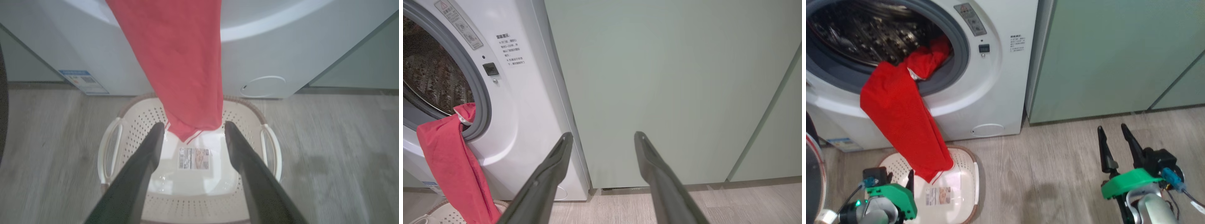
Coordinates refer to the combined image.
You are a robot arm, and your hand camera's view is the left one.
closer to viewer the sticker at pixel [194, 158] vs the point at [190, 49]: the point at [190, 49]
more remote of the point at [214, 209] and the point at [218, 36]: the point at [214, 209]
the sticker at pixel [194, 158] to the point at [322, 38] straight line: 389 mm
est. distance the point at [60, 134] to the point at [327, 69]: 772 mm
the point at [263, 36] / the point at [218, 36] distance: 94 mm
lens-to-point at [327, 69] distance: 376 mm
